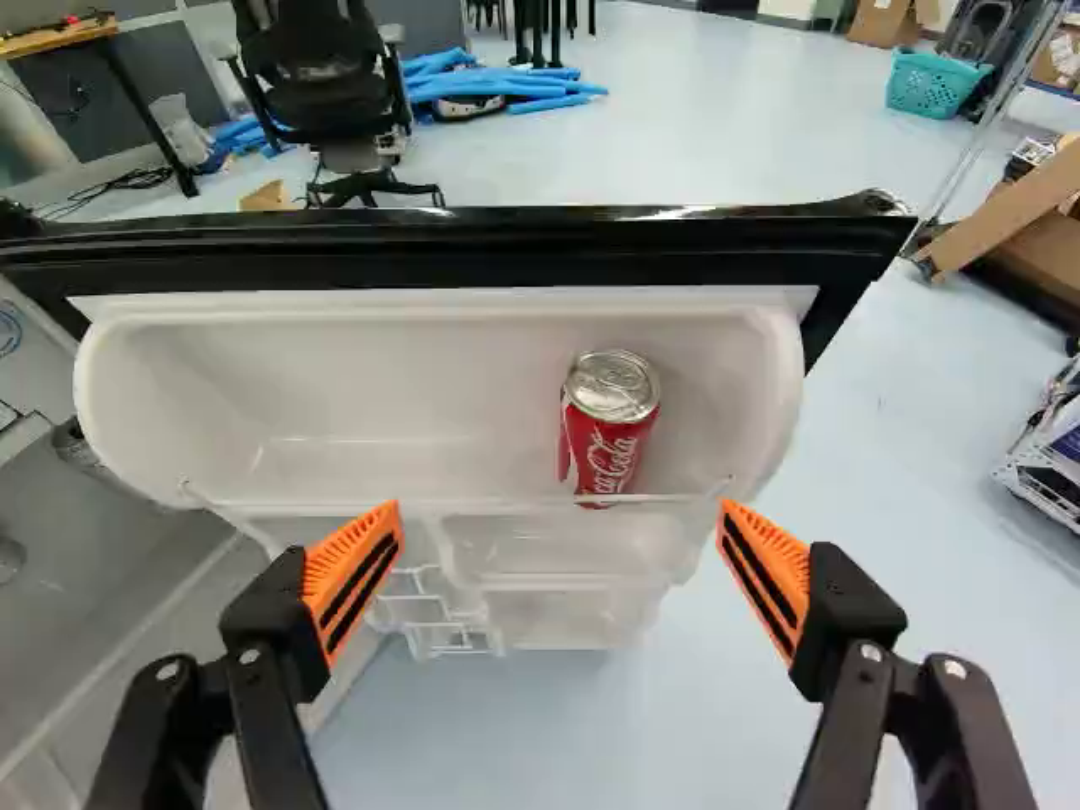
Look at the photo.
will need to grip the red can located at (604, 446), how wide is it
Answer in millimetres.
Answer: About 50mm
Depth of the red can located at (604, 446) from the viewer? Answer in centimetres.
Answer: About 21.9cm
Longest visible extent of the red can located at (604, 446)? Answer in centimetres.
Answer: About 8.9cm
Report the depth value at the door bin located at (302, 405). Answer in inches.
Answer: About 11.1in
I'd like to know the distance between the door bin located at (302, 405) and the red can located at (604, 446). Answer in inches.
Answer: About 8.5in
